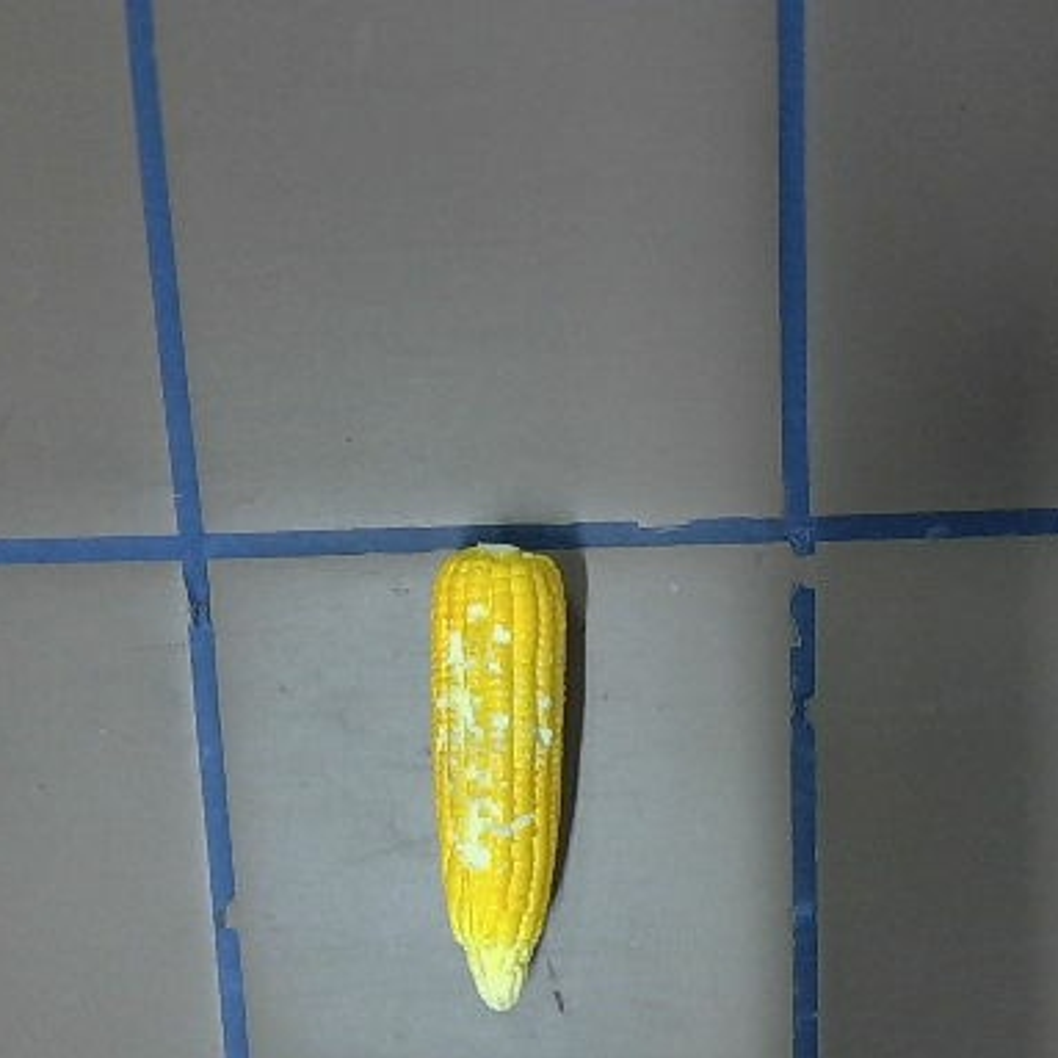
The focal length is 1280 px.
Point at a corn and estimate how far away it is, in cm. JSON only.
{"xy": [498, 595], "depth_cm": 45.6}
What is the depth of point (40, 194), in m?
0.48
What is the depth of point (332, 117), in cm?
47.2
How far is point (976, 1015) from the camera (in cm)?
52.8
